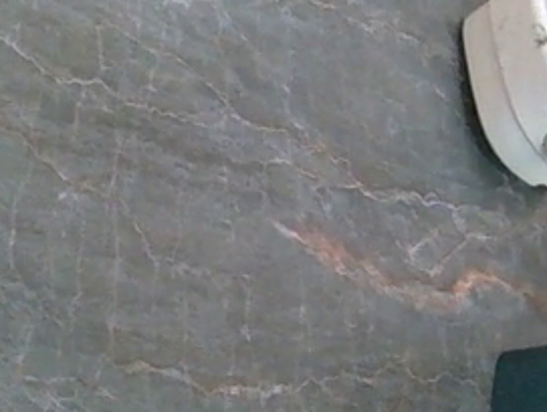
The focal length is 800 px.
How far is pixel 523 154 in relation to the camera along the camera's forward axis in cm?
32.2

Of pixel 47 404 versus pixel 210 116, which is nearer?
pixel 47 404

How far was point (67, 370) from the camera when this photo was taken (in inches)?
7.41

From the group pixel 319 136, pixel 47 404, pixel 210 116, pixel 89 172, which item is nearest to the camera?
pixel 47 404

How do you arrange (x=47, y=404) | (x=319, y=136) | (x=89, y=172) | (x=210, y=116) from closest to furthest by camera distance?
1. (x=47, y=404)
2. (x=89, y=172)
3. (x=210, y=116)
4. (x=319, y=136)

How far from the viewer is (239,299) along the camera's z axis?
0.23 meters

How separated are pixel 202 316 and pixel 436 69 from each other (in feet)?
0.56

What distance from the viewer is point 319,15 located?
0.949ft

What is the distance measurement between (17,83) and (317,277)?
11.0 cm

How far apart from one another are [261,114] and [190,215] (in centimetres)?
4.8

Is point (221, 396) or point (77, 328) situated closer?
point (77, 328)

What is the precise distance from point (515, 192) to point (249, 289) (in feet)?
0.56

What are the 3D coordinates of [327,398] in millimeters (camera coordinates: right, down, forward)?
(17, 59, 244)

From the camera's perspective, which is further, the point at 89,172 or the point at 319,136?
the point at 319,136

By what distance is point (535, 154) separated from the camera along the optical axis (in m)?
0.32

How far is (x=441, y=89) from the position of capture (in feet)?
1.09

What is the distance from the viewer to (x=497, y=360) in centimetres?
31.2

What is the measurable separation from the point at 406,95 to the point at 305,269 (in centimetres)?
9.9

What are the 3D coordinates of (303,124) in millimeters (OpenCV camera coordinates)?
(10, -28, 268)

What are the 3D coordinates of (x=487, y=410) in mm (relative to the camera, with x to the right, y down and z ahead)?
(81, 77, 299)

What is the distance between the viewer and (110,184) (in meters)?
0.21

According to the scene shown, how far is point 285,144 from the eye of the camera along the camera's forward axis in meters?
0.26

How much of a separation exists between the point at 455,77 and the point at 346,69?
0.243ft
